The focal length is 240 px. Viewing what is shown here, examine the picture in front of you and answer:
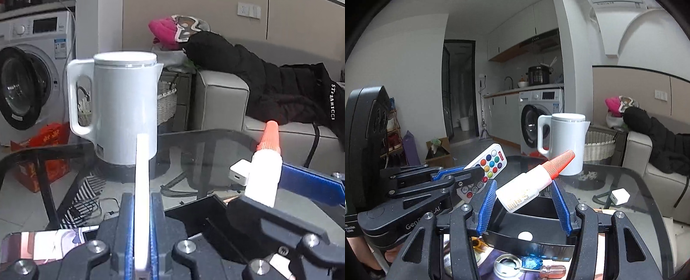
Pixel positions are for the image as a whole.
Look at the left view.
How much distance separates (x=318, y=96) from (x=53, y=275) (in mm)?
1348

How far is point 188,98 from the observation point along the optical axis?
1.335 metres

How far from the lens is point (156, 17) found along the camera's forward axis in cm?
148.5

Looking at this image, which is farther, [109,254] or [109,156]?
[109,156]

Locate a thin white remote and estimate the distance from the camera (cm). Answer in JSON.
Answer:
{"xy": [142, 202], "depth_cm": 10.9}

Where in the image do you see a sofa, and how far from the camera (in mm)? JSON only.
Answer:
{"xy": [289, 135], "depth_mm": 987}

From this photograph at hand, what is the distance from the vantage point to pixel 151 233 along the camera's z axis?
0.089 meters

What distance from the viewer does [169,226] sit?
3.63 inches

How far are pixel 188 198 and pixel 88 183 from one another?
0.189 m

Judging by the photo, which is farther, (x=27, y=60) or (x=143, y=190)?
(x=27, y=60)

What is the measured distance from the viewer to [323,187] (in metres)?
0.128

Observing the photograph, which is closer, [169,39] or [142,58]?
[142,58]

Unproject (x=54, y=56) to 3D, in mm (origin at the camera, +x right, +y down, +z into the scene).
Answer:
(-594, -434, 1064)

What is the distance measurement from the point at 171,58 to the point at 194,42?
0.698ft

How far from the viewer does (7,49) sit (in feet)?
3.115

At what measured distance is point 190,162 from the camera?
0.524 meters

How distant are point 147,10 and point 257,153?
5.291ft

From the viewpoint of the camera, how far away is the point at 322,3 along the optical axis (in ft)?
4.388

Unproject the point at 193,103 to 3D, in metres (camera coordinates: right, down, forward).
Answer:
(0.116, -0.201, 1.320)
